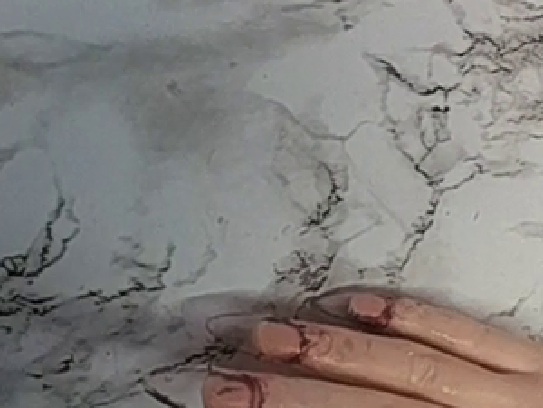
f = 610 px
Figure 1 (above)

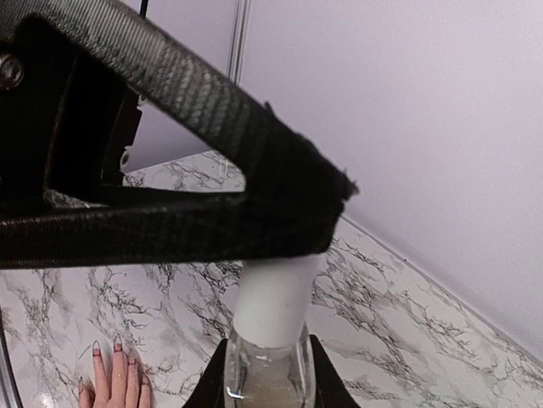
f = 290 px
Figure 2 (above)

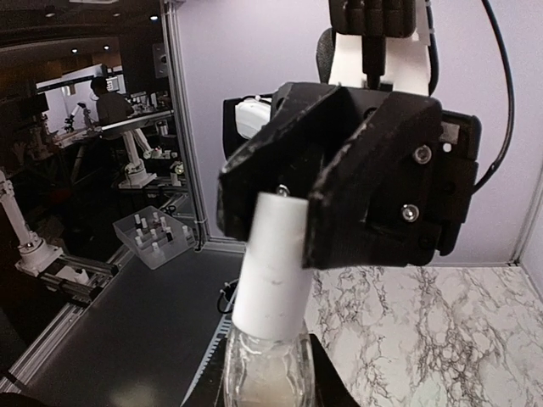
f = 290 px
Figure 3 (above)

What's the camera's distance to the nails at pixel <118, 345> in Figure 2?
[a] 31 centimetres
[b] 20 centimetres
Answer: [a] 31 centimetres
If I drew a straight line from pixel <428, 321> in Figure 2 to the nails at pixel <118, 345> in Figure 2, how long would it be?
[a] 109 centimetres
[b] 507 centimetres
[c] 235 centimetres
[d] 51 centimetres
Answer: [d] 51 centimetres
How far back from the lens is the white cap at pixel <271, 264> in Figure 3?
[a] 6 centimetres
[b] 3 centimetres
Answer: [a] 6 centimetres
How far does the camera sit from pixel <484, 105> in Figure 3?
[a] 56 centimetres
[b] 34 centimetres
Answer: [a] 56 centimetres
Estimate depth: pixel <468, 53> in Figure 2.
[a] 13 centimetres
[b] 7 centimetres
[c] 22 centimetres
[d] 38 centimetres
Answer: [d] 38 centimetres
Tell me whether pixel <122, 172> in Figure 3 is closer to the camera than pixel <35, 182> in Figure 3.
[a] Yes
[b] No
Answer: [a] Yes
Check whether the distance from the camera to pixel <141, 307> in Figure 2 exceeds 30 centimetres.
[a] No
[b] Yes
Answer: [b] Yes
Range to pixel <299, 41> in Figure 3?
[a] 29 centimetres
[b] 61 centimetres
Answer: [b] 61 centimetres
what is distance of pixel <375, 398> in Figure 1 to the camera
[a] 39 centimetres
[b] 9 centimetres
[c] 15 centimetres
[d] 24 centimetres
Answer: [c] 15 centimetres
